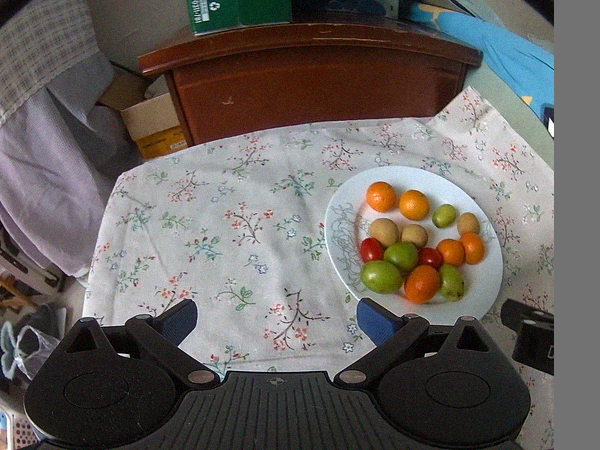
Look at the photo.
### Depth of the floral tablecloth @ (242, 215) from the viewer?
0.281m.

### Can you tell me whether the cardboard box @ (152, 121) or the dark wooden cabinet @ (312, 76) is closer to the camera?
The dark wooden cabinet.

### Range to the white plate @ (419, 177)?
0.278m.

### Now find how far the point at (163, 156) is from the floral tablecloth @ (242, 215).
0.184m.

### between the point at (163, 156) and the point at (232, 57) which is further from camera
The point at (163, 156).

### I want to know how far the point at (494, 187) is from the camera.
0.270m.

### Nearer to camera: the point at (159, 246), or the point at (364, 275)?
The point at (364, 275).

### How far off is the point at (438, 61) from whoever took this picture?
0.260m.

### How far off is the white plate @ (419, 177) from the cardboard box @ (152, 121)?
0.455m.

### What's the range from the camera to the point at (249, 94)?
0.299m.

